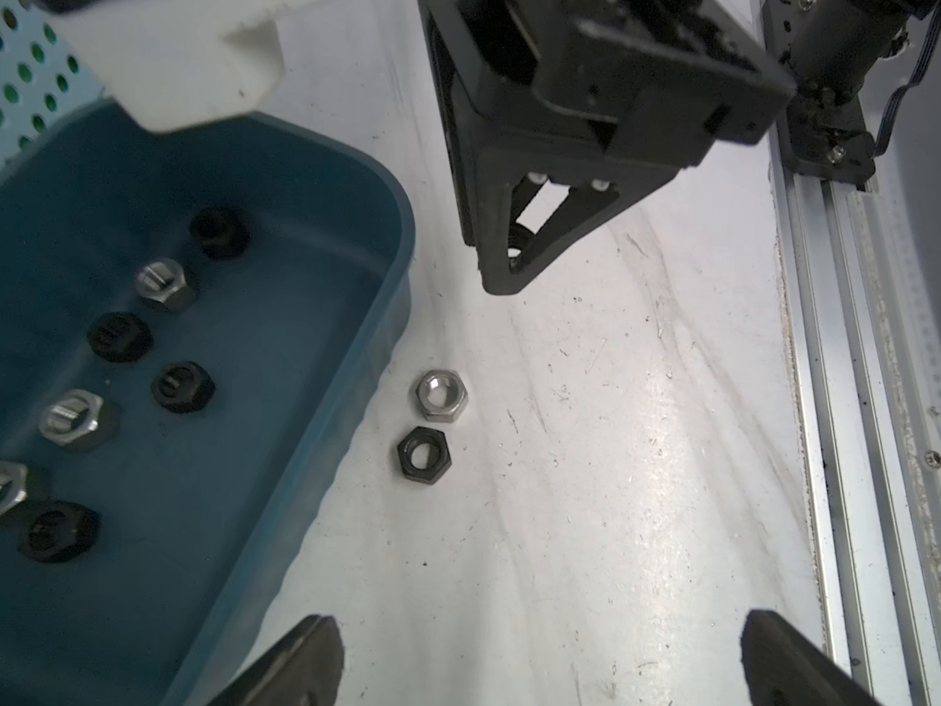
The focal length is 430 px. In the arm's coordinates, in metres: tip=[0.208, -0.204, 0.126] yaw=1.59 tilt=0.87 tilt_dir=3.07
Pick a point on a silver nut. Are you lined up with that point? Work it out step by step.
Silver nut: pixel (79, 419)
Going straight down, the gripper lands at: (495, 601)
Gap right in the picture ≈ -0.187 m
Gap up in the picture ≈ 0.070 m
Picture right, in the arm's axes = (cos(yaw), sin(yaw)) = (cos(1.59), sin(1.59)) = (-0.019, 1.000)
Picture up, in the arm's axes = (-sin(yaw), cos(yaw)) = (-1.000, -0.019)
Move = gap right × picture right + gap up × picture up = -0.187 × (-0.019, 1.000) + 0.070 × (-1.000, -0.019) = (-0.066, -0.188) m
Goal = tip + move = (0.208, -0.204) + (-0.066, -0.188) = (0.142, -0.392) m
Distance to move = √((-0.066)² + (-0.188)²) = 0.199 m
Lined up (within 0.02 m)? 0.199 ≥ 0.02, so no
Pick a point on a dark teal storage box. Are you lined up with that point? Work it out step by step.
Dark teal storage box: pixel (54, 664)
Going straight down, the gripper lands at: (495, 601)
Gap right in the picture ≈ -0.171 m
Gap up in the picture ≈ -0.019 m
Picture right, in the arm's axes = (cos(yaw), sin(yaw)) = (cos(1.59), sin(1.59)) = (-0.019, 1.000)
Picture up, in the arm's axes = (-sin(yaw), cos(yaw)) = (-1.000, -0.019)
Move = gap right × picture right + gap up × picture up = -0.171 × (-0.019, 1.000) + (-0.019) × (-1.000, -0.019) = (0.022, -0.171) m
Goal = tip + move = (0.208, -0.204) + (0.022, -0.171) = (0.230, -0.375) m
Distance to move = √(0.022² + (-0.171)²) = 0.172 m
Lined up (within 0.02 m)? 0.172 ≥ 0.02, so no
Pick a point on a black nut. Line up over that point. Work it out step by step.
Black nut: pixel (424, 435)
Going straight down, the gripper lands at: (495, 601)
Gap right in the picture ≈ -0.037 m
Gap up in the picture ≈ 0.069 m
Picture right, in the arm's axes = (cos(yaw), sin(yaw)) = (cos(1.59), sin(1.59)) = (-0.019, 1.000)
Picture up, in the arm's axes = (-sin(yaw), cos(yaw)) = (-1.000, -0.019)
Move = gap right × picture right + gap up × picture up = -0.037 × (-0.019, 1.000) + 0.069 × (-1.000, -0.019) = (-0.068, -0.038) m
Goal = tip + move = (0.208, -0.204) + (-0.068, -0.038) = (0.140, -0.242) m
Distance to move = √((-0.068)² + (-0.038)²) = 0.078 m
Already lined up (within 0.02 m)? 0.078 ≥ 0.02, so no
